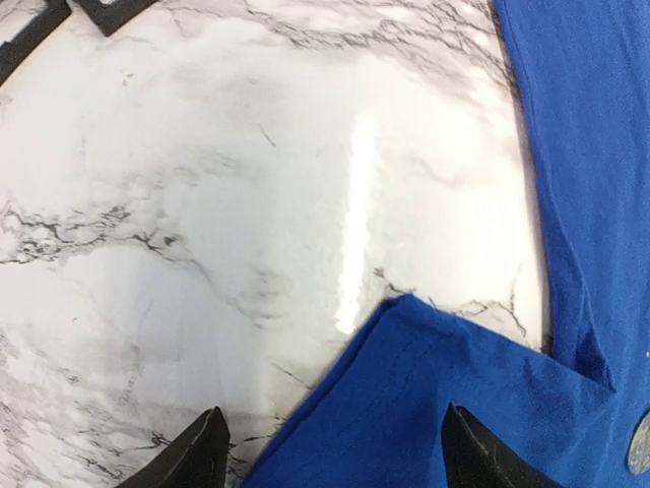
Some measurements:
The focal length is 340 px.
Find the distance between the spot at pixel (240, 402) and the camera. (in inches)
3.8 in
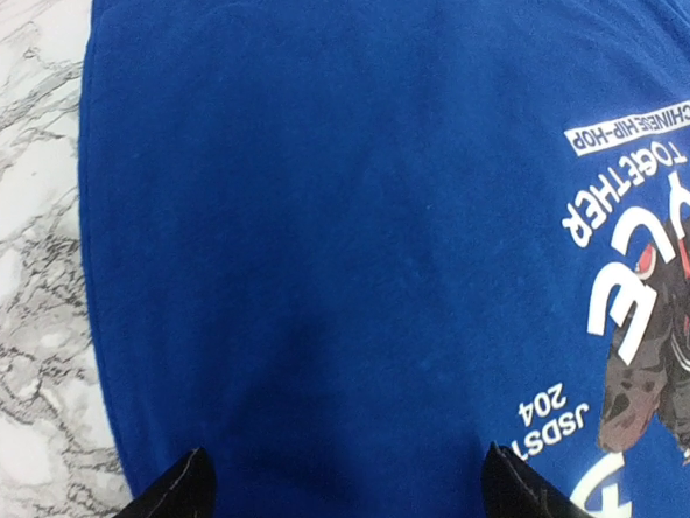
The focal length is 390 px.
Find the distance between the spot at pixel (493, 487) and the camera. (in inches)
3.3 in
